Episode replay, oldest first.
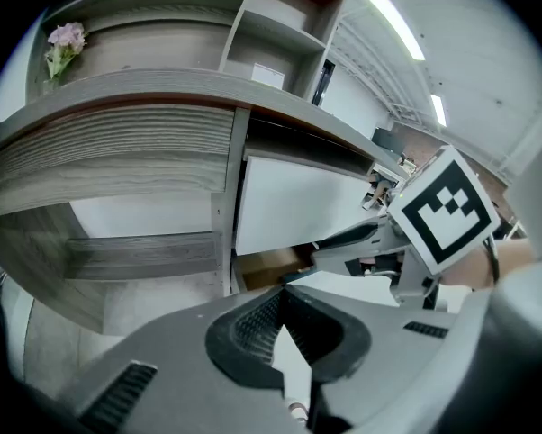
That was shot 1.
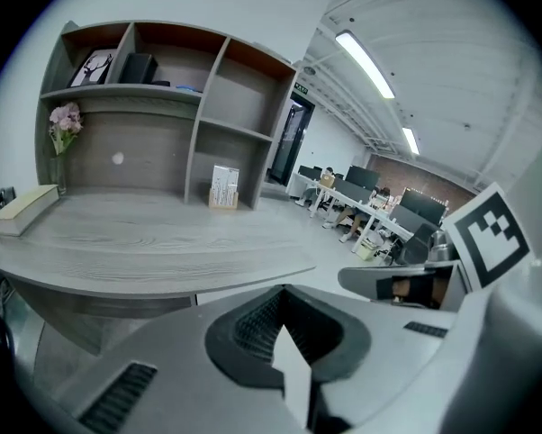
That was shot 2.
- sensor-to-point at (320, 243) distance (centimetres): 196.8
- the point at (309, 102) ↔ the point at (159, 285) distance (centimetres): 415.8
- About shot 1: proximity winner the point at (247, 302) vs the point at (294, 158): point at (247, 302)
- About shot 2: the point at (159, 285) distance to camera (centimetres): 16.9
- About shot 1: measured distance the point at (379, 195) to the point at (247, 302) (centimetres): 283.5
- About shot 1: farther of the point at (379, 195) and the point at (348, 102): point at (348, 102)
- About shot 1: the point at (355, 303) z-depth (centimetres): 6.4
